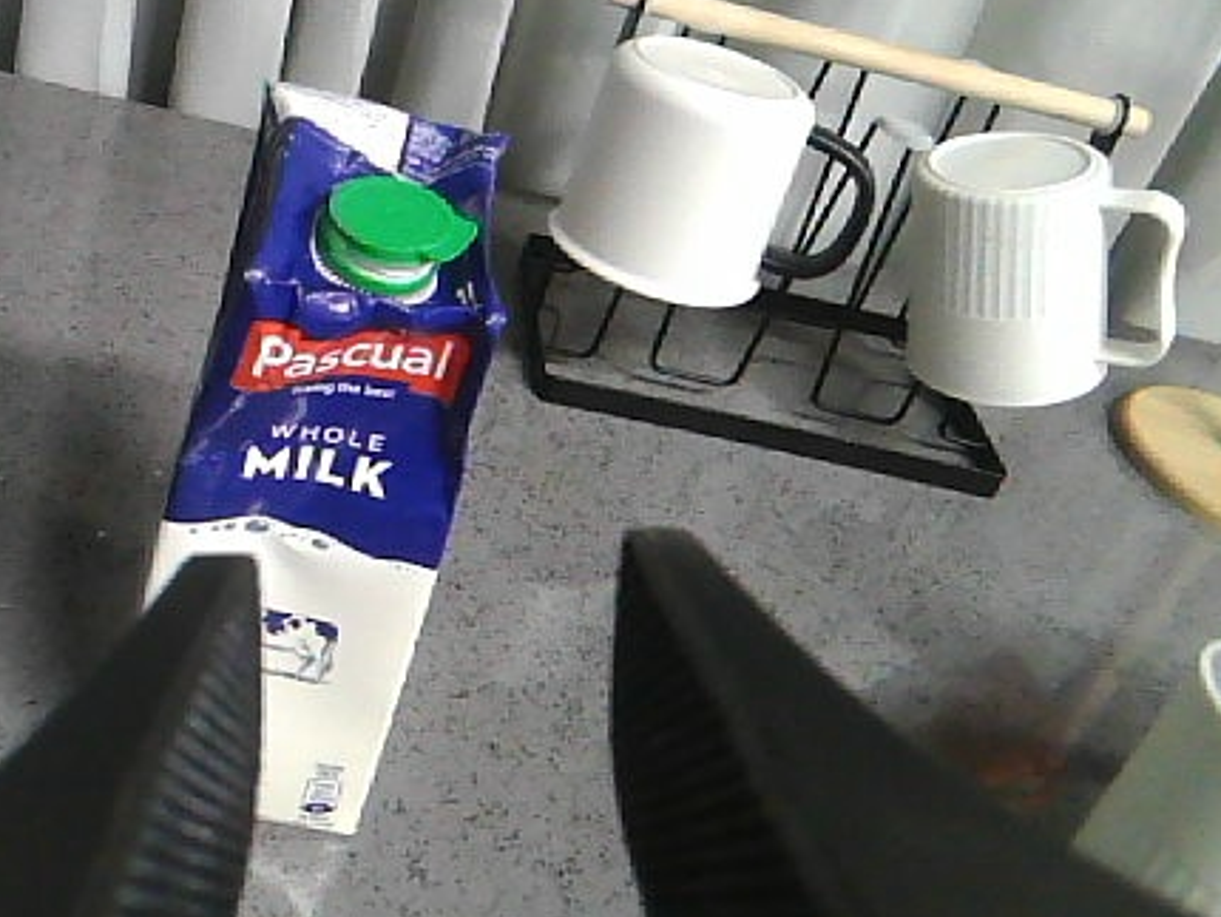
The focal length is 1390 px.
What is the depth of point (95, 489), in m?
0.50
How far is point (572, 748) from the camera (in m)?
0.46
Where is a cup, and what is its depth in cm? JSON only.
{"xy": [694, 140], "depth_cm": 54.0}
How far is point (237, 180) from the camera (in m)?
0.71
